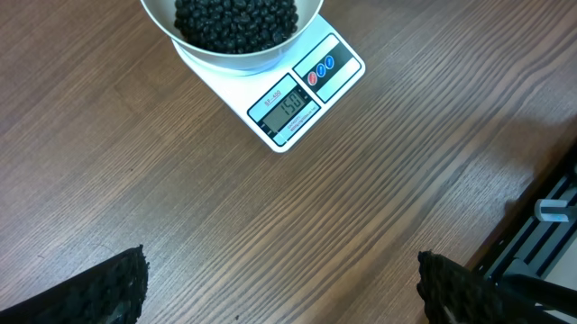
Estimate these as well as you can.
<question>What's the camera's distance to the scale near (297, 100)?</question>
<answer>331 millimeters.</answer>
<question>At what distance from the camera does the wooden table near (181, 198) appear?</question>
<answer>325 millimeters.</answer>
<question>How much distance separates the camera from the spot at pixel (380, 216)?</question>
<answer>346 millimeters.</answer>
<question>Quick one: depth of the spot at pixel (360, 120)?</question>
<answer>356 millimeters.</answer>
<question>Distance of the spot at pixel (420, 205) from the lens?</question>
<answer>352 millimeters.</answer>
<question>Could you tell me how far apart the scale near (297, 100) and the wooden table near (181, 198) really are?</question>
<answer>170 millimeters.</answer>
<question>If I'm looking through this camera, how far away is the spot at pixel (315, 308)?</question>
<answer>328 millimeters.</answer>
